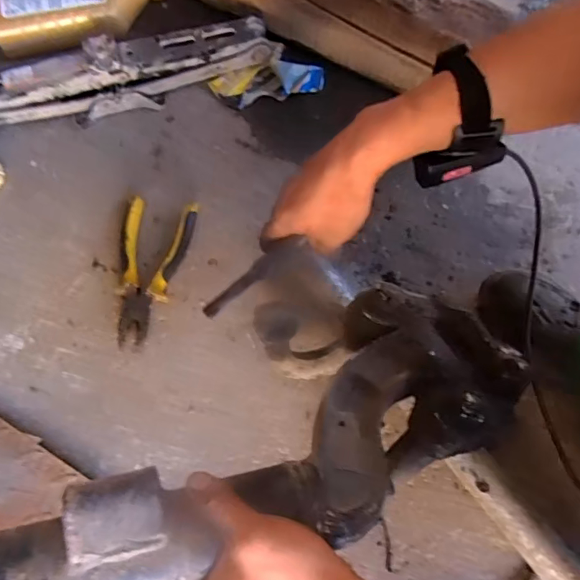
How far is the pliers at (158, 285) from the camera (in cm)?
56.1
